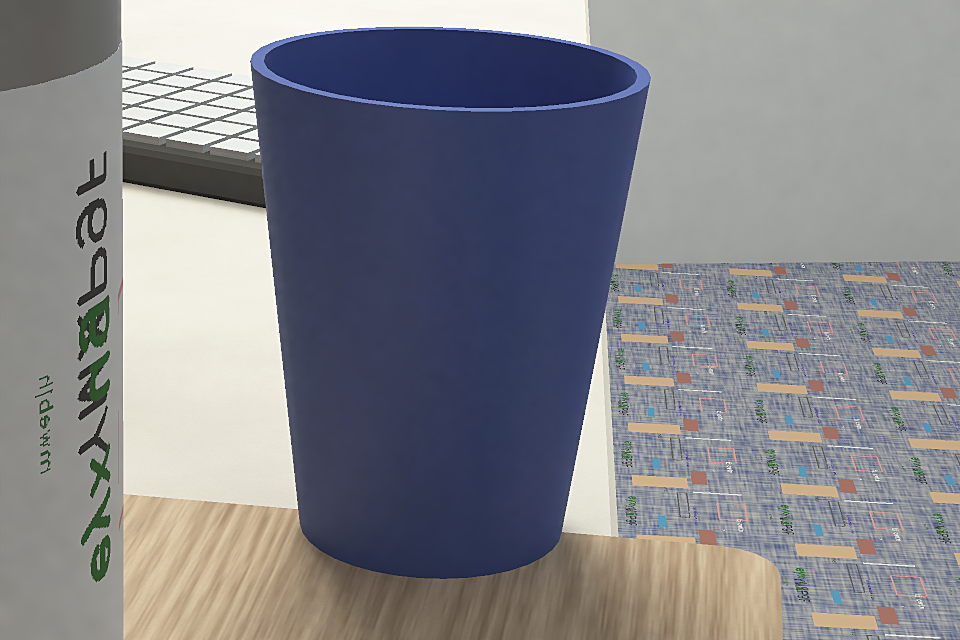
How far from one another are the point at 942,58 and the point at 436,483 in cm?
366.4

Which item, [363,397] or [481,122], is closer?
[481,122]

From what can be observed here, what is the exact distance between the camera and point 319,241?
1.609ft

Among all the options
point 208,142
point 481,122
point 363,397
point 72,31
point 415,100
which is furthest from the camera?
point 208,142

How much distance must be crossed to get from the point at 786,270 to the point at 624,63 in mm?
3576

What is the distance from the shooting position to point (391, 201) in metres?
0.477

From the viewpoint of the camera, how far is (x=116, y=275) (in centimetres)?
30.8

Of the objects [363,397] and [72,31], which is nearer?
[72,31]

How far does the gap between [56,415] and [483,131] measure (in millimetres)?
190

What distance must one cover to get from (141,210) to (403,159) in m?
0.342

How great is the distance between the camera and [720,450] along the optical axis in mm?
3199

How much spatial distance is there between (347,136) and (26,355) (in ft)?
0.640

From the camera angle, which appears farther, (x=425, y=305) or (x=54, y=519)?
(x=425, y=305)

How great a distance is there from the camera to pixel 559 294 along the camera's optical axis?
49.5 cm

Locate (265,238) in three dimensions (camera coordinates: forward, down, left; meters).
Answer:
(0.773, -0.028, 0.073)

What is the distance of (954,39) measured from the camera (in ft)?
13.220

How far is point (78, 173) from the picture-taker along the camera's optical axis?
0.951ft

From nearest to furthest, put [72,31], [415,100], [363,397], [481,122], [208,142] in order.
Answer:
1. [72,31]
2. [481,122]
3. [363,397]
4. [415,100]
5. [208,142]

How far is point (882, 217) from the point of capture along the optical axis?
13.496 ft

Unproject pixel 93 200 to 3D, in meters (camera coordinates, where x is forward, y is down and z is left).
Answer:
(0.295, -0.016, 0.050)

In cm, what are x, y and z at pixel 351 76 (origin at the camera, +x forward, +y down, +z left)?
(54.4, -5.8, 3.1)

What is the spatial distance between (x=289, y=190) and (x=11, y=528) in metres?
0.209

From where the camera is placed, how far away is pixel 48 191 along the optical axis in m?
0.285
